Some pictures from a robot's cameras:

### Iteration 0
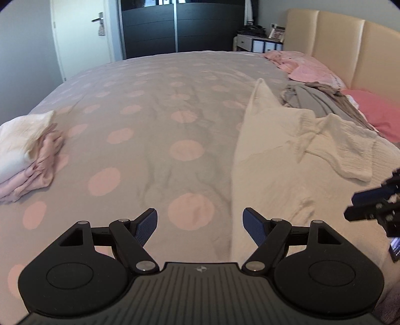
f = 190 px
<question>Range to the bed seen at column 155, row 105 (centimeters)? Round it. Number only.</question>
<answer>57</answer>
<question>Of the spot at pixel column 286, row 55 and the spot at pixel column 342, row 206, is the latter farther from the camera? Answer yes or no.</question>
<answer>no</answer>
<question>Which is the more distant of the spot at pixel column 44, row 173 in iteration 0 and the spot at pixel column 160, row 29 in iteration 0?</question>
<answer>spot at pixel column 160, row 29 in iteration 0</answer>
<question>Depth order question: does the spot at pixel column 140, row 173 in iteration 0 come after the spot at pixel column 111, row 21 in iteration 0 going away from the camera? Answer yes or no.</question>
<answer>no</answer>

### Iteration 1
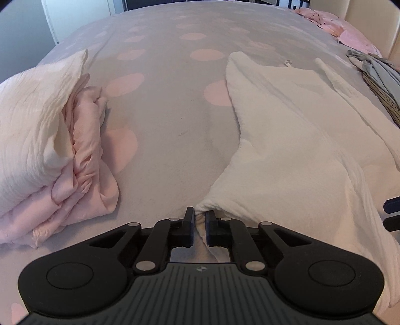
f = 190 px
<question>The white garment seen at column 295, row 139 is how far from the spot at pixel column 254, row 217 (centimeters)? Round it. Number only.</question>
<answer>11</answer>
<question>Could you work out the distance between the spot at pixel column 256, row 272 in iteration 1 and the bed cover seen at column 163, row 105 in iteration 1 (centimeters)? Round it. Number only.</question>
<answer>25</answer>
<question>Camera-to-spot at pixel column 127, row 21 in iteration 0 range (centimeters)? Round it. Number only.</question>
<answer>168</answer>
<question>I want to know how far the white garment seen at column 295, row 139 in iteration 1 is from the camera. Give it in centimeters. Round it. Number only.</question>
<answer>20</answer>
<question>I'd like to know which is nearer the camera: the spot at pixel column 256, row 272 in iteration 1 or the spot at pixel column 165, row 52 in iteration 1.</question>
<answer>spot at pixel column 256, row 272 in iteration 1</answer>
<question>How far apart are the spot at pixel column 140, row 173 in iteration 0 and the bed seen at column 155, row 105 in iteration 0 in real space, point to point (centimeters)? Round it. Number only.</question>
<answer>31</answer>
